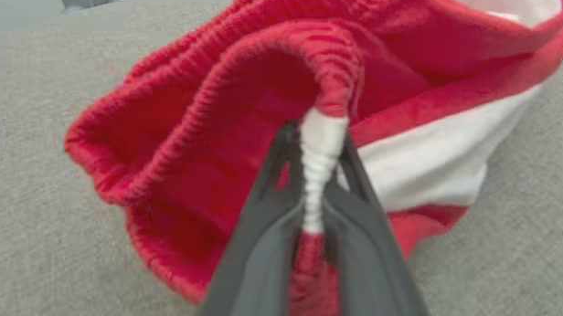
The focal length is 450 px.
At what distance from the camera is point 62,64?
0.280 m

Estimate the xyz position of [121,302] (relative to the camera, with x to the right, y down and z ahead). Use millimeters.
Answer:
(-59, 53, 171)

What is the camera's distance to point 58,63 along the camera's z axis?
0.280 metres

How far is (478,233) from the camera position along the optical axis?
0.193 metres

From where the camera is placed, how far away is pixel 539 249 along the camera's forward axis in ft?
0.619

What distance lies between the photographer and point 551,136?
23.4 cm

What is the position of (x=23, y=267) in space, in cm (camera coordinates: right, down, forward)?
(-10.0, 4.2, 18.0)

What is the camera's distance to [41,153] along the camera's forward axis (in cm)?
22.2

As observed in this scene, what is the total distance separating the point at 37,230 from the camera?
0.191 m

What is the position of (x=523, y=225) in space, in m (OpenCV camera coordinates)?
(0.107, 0.030, 0.196)

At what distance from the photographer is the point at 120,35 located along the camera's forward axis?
0.305m

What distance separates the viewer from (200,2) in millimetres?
344
